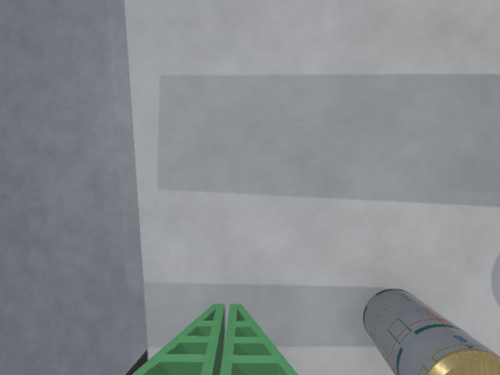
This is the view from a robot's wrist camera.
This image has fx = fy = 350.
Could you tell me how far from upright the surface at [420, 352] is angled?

about 0°

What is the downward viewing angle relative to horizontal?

about 85°

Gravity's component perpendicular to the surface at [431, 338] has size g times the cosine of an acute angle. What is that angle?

about 90°

